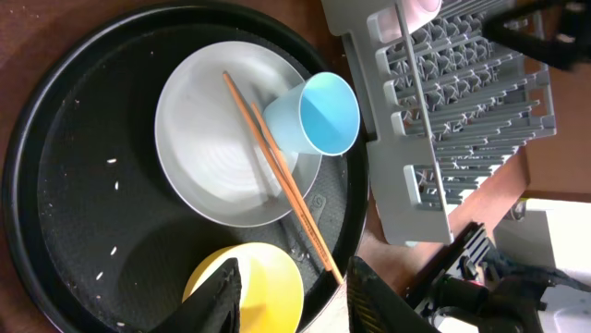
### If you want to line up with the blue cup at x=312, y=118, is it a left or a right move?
Relative to my fingers, the blue cup at x=312, y=118 is on my right.

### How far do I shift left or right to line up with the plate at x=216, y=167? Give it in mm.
Seen from the wrist camera, the plate at x=216, y=167 is offset from the fingertips by 80 mm left.

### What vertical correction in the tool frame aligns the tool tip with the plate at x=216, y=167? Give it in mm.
In the end effector's frame, the vertical correction needed to align with the plate at x=216, y=167 is 61 mm down.

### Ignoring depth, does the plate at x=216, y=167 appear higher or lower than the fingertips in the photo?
In the photo, the plate at x=216, y=167 appears higher than the fingertips.

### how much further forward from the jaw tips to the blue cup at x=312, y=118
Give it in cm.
Measured along the approach axis, the fingertips are short of the blue cup at x=312, y=118 by 22.6 cm.

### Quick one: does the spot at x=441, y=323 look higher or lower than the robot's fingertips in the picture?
In the picture, the spot at x=441, y=323 appears lower than the robot's fingertips.

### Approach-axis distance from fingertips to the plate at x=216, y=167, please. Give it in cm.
The remaining forward travel before the fingers are even with the plate at x=216, y=167 is 19.9 cm.

